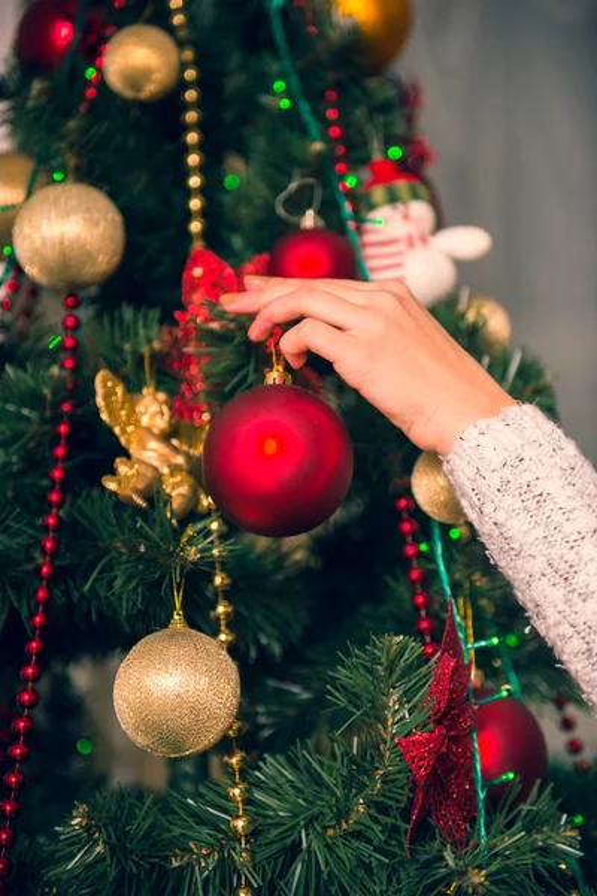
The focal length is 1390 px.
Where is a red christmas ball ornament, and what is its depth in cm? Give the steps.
Pixel: (278, 460)
Opposite edges: (269, 386), (285, 535)
Apparent size = sqrt((285 - 269)^2 + (535 - 386)^2) = 150 px
Real size: about 7.9 cm
Depth = focal length * real size / apparent size = 1390 * 7.9 / 150 = 73.2 cm
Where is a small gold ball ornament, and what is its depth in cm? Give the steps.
Pixel: (176, 692)
Opposite edges: (151, 751), (200, 632)
Apparent size = sqrt((200 - 151)^2 + (751 - 632)^2) = 129 px
Real size: about 6.8 cm
Depth = focal length * real size / apparent size = 1390 * 6.8 / 129 = 73.3 cm
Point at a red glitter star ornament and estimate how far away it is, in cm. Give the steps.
Pixel: (444, 747)
Opposite edges: (444, 837), (449, 607)
Apparent size = sqrt((449 - 444)^2 + (837 - 607)^2) = 230 px
Real size: about 12.3 cm
Depth = focal length * real size / apparent size = 1390 * 12.3 / 230 = 74.3 cm
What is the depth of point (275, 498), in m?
0.724
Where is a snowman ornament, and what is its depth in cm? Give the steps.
Pixel: (412, 236)
Opposite edges: (367, 184), (454, 288)
Apparent size = sqrt((454 - 367)^2 + (288 - 184)^2) = 136 px
Real size: about 9.3 cm
Depth = focal length * real size / apparent size = 1390 * 9.3 / 136 = 95.1 cm
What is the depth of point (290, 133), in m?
0.972
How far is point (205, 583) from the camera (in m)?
0.837
